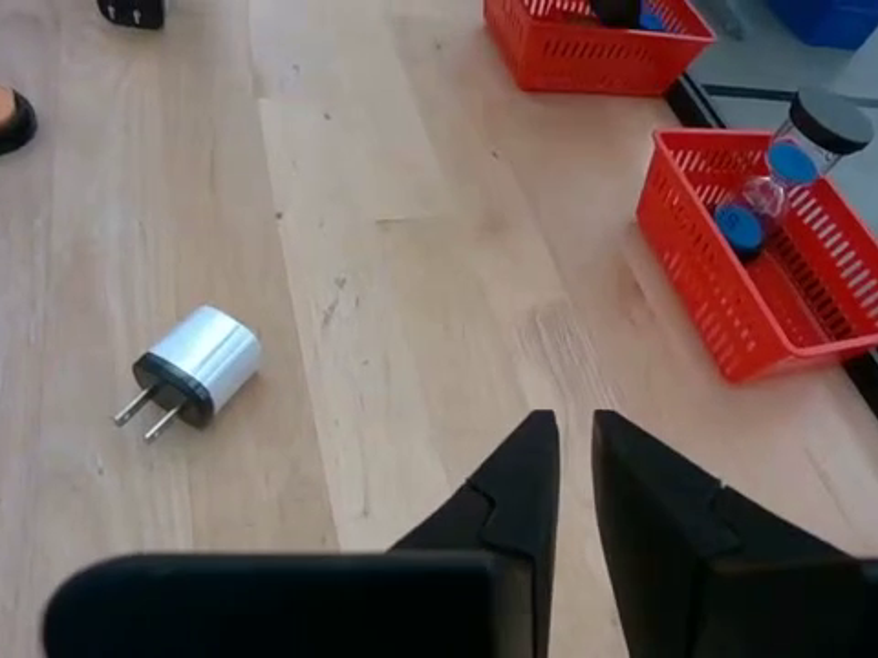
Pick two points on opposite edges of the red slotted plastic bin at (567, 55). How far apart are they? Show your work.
Actual size ~ 14.3 cm
Opposite edges: (500, 47), (703, 47)
Apparent size = 703 - 500 = 203 px
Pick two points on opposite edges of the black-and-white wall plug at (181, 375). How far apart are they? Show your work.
Actual size ~ 3.1 cm
Opposite edges: (153, 349), (218, 410)
Apparent size = sqrt((218 - 153)**2 + (410 - 349)**2) = 89 px
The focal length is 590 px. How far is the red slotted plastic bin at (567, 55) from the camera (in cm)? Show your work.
Distance = focal length * actual size / apparent size = 590 * 14.3 / 203 = 41.6 cm
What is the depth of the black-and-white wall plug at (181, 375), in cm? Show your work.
Distance = focal length * actual size / apparent size = 590 * 3.1 / 89 = 20.6 cm
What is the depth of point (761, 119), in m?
2.100
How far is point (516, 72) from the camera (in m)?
0.404
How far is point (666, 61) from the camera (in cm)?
42.1
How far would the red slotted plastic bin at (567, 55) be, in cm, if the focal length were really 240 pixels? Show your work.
Distance = focal length * actual size / apparent size = 240 * 14.3 / 203 = 16.9 cm
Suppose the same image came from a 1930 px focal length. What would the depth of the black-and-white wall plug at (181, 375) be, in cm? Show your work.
Distance = focal length * actual size / apparent size = 1930 * 3.1 / 89 = 67.2 cm
